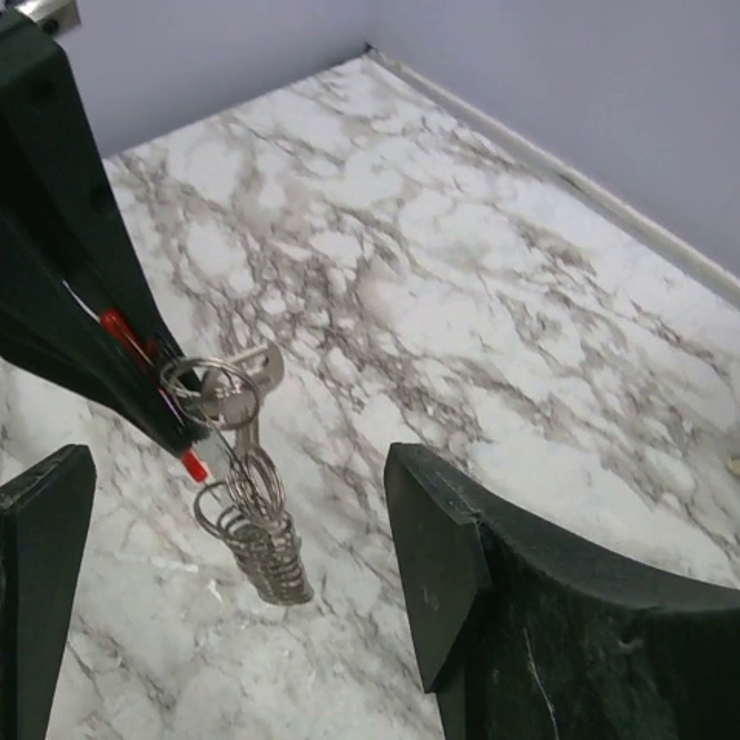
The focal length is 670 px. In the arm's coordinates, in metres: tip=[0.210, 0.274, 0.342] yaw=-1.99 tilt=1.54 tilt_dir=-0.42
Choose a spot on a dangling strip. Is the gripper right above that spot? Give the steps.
Dangling strip: pixel (269, 540)
Where the gripper would land: (265, 734)
Error right in the picture ≈ 0.006 m
Error up in the picture ≈ 0.005 m
Picture right, in the arm's axes = (cos(yaw), sin(yaw)) = (cos(-1.99), sin(-1.99)) = (-0.407, -0.913)
Picture up, in the arm's axes = (-sin(yaw), cos(yaw)) = (0.913, -0.407)
Move = error right * picture right + error up * picture up = 0.006 * (-0.407, -0.913) + 0.005 * (0.913, -0.407) = (0.002, -0.008) m
Goal = tip + move = (0.210, 0.274) + (0.002, -0.008) = (0.212, 0.266) m
Length of the move = sqrt(0.002^2 + (-0.008)^2) = 0.008 m
Lined up (within 0.02 m)? 0.008 < 0.02, so yes
